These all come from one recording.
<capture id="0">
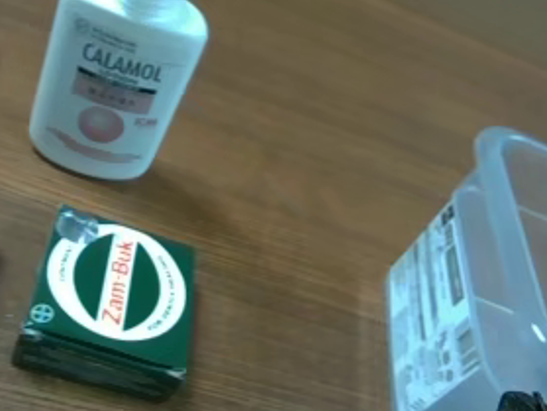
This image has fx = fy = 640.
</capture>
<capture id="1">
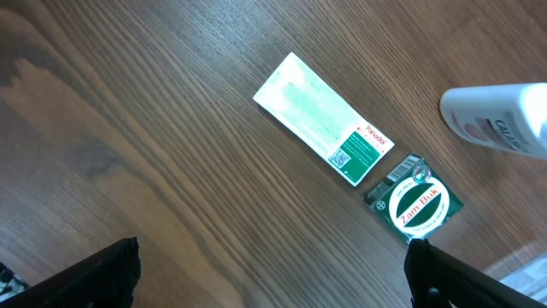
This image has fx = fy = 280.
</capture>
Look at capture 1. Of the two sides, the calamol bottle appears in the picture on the right.
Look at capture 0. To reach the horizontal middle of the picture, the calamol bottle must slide right.
